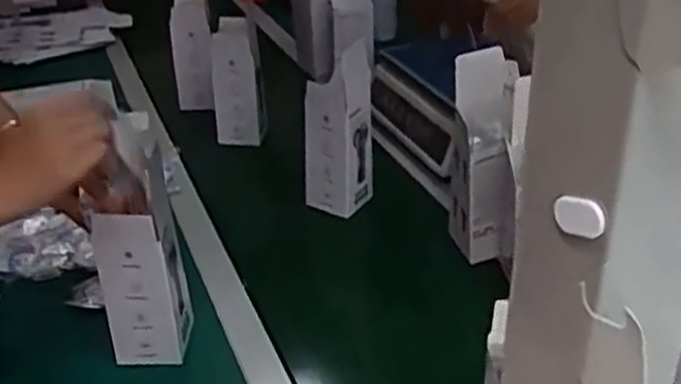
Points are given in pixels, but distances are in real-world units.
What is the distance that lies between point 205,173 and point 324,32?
0.334m

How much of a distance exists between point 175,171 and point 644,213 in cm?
98.5

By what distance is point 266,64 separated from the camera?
1139 mm

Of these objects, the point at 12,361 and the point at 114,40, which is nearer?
the point at 12,361

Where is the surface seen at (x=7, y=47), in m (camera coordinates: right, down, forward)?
(-0.691, -0.300, 1.542)

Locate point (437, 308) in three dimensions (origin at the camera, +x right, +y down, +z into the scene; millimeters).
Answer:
(127, 153, 995)

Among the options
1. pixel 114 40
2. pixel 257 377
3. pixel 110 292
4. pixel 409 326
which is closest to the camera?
pixel 110 292

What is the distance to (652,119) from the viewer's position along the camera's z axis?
0.175 meters

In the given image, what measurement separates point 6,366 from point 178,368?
18.3 centimetres

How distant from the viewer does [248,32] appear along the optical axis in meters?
1.089

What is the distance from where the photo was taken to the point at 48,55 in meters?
1.583

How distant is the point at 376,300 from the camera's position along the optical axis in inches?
40.44

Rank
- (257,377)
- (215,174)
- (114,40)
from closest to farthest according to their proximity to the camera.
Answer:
(257,377) < (215,174) < (114,40)

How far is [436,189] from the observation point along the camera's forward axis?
1.046m

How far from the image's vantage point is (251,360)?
84.0 centimetres

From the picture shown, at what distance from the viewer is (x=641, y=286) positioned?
0.671 ft

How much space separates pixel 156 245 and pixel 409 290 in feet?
1.344

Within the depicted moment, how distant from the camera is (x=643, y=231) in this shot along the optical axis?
193mm

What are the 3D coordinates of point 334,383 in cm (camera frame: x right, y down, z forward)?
(-0.8, 25.2, 100.4)

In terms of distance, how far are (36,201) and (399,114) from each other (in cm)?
71.1

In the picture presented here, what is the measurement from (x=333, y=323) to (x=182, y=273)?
0.280 metres

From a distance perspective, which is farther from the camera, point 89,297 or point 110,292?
point 89,297

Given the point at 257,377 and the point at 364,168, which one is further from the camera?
the point at 364,168
